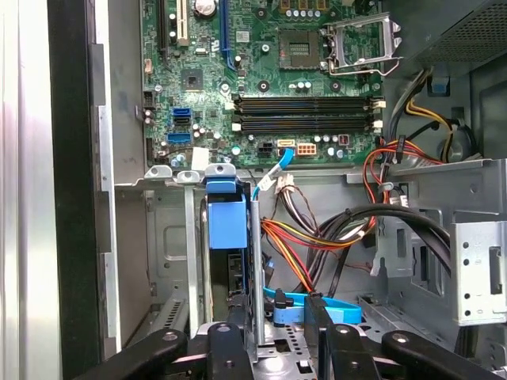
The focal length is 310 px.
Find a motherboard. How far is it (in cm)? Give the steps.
Location: (242, 86)
Opposite edges: (143, 84), (381, 81)
Apparent span = √((381 - 143)² + (84 - 81)²) = 238 px
Real span ≈ 25.0 cm
Distance = focal length × real span / apparent span = 310 × 25.0 / 238 = 32.6 cm
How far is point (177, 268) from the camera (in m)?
0.33
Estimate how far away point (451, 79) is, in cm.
35.0
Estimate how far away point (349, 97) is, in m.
0.33
